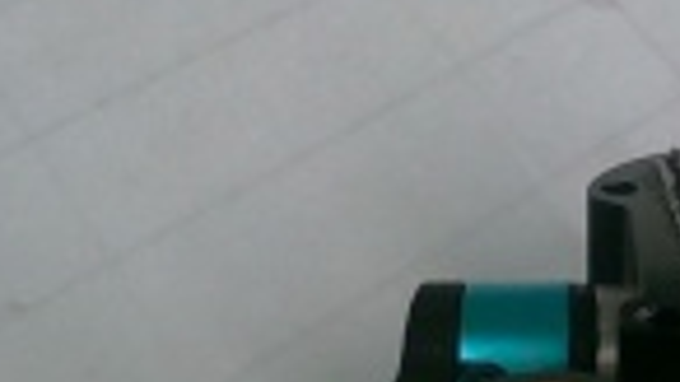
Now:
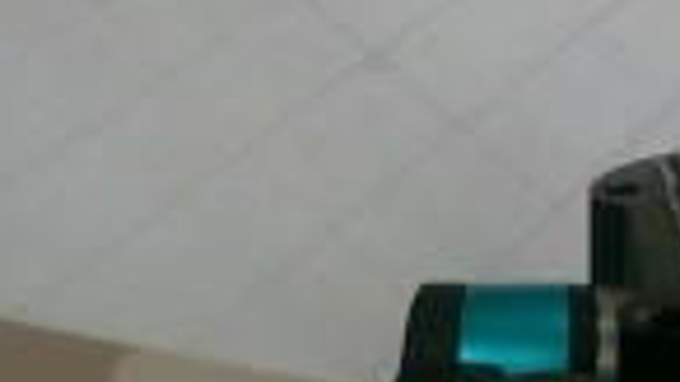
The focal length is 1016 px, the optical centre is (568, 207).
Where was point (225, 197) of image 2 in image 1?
[434, 119]
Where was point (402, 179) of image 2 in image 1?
[628, 133]
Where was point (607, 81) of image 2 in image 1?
out of view
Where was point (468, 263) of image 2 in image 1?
out of view
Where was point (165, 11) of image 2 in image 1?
out of view
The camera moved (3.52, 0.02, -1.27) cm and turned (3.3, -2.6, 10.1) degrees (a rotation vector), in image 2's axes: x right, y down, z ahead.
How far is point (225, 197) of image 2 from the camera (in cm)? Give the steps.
Match in image 1: (434, 119)
Lens distortion: small
Corrected for the turn = (434, 119) rotated by (-3.3, 2.6, -10.1) degrees = (473, 198)
Shift in x = 473 − 225 = 248 px
Pixels from centre = 473 − 568 = -95 px
Depth = (focal length × move right − pixels from centre × move ahead) / shift = (1016 × 3.52 − (-95) × (-1.27)) / 248 = (3576.32 − 120.65) / 248 = 3455.67 / 248 = 13.9 cm
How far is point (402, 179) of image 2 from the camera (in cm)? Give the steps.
Match in image 1: (628, 133)
Lens distortion: small
Corrected for the turn = (628, 133) rotated by (-3.3, 2.6, -10.1) degrees = (665, 178)
Shift in x = 665 − 402 = 263 px
Pixels from centre = 665 − 568 = 97 px
Depth = (focal length × move right − pixels from centre × move ahead) / shift = (1016 × 3.52 − 97 × (-1.27)) / 263 = (3576.32 − (-123.19)) / 263 = 3699.51 / 263 = 14.1 cm
